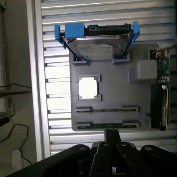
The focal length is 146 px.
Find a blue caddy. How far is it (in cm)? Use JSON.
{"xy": [68, 30], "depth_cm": 20.1}
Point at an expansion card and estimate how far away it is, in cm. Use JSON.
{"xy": [162, 70], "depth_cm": 28.6}
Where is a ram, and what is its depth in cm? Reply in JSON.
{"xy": [106, 125], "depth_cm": 35.0}
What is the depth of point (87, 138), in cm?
36.6
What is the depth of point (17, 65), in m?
1.191
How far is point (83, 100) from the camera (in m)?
0.347
